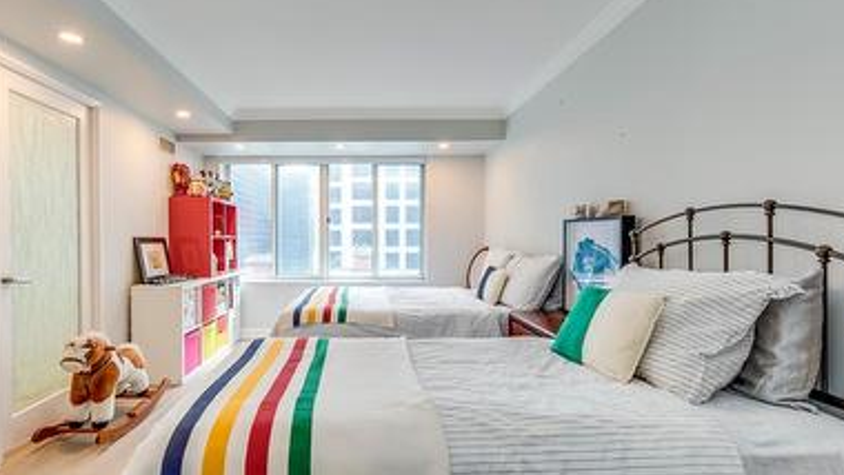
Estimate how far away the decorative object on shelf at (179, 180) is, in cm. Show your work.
Opposite edges: (181, 162), (181, 195)
True size ~ 32.5 cm
Size in pixels = 195 - 162 = 33 px
Focal length ~ 490 px
Depth = focal length * true size / size in pixels = 490 * 32.5 / 33 = 482.6 cm
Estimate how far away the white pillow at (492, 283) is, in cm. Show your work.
Opposite edges: (499, 267), (486, 302)
True size ~ 31.2 cm
Size in pixels = sqrt((499 - 486)**2 + (302 - 267)**2) = 37 px
Depth = focal length * true size / size in pixels = 490 * 31.2 / 37 = 413.2 cm
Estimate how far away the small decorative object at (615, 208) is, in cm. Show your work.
Opposite edges: (598, 209), (631, 206)
True size ~ 18.1 cm
Size in pixels = sqrt((631 - 598)**2 + (209 - 206)**2) = 33 px
Depth = focal length * true size / size in pixels = 490 * 18.1 / 33 = 268.8 cm
